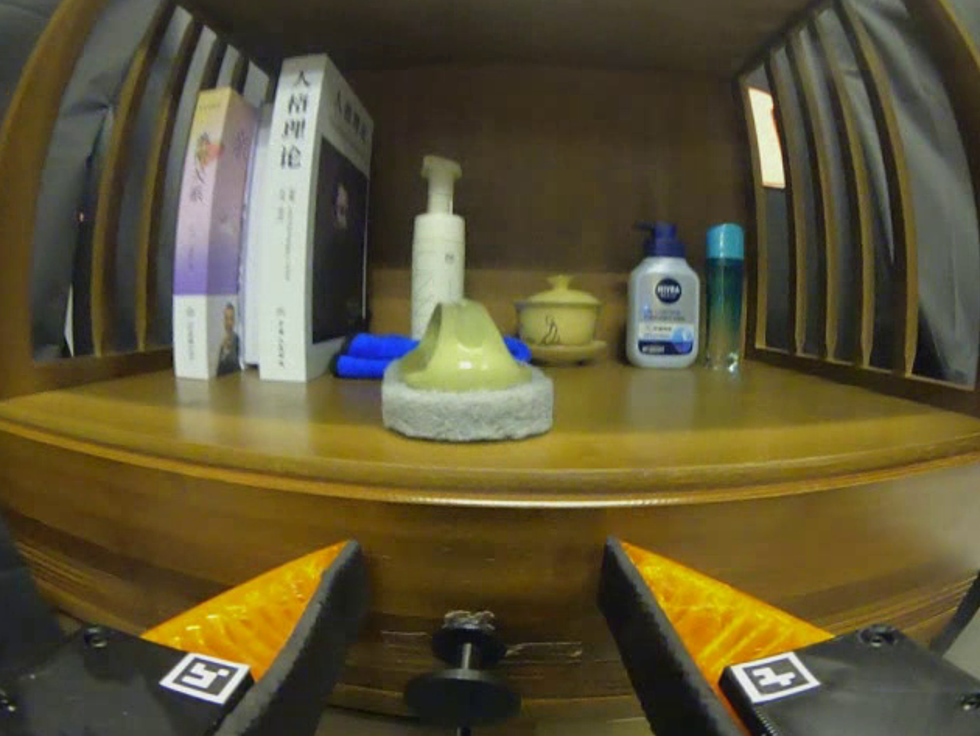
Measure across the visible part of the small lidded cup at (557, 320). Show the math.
Actual span ≈ 6.7 cm
Edges: (518, 323), (599, 317)
Span in the image = √((599 - 518)² + (323 - 317)²) = 81 px
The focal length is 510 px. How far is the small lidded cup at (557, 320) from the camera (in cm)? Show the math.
Distance = focal length × actual span / span in the image = 510 × 6.7 / 81 = 42.2 cm
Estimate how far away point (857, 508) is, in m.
0.15
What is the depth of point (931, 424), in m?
0.19
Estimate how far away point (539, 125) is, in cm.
48.5
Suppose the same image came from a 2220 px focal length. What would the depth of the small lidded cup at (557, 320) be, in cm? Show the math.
Distance = focal length × actual span / span in the image = 2220 × 6.7 / 81 = 183.6 cm
